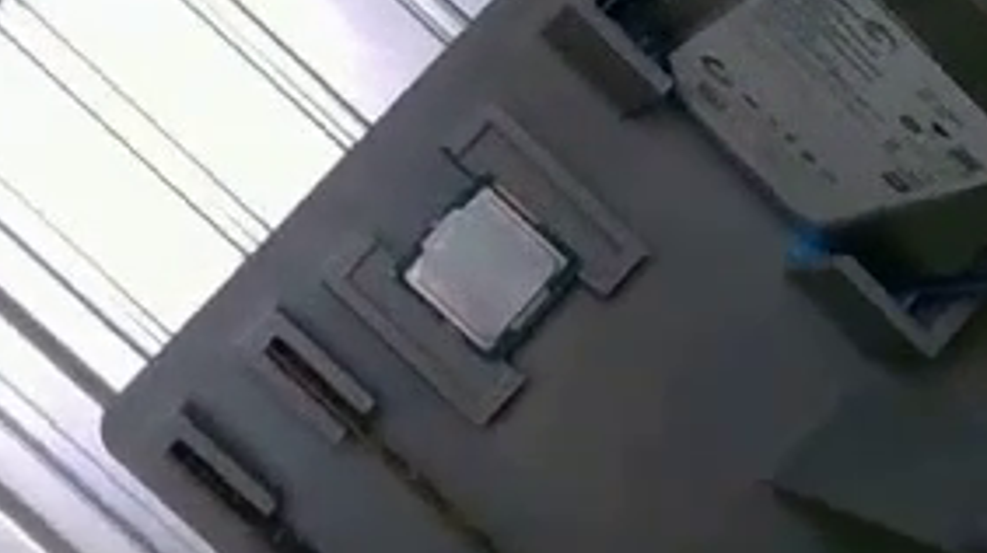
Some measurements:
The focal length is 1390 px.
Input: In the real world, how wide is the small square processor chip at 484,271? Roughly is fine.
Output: 3 centimetres.
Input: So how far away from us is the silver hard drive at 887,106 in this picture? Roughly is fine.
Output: 28 centimetres.
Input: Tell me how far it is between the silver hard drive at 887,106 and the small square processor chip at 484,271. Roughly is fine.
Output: 11 centimetres.
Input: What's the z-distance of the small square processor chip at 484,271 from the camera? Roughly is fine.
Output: 36 centimetres.
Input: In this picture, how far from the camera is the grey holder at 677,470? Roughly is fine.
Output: 37 centimetres.
